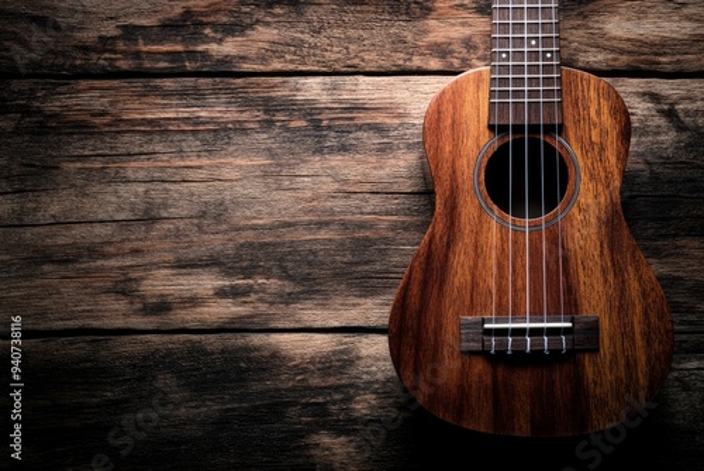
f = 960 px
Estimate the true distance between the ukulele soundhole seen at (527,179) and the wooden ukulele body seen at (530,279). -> 7 centimeters
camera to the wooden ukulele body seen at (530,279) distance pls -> 62 centimeters
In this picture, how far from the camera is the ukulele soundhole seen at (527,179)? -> 63 centimeters
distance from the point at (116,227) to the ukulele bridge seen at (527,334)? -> 31 centimeters
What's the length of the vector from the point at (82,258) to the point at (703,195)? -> 46 centimeters
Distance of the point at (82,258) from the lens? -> 70 centimeters
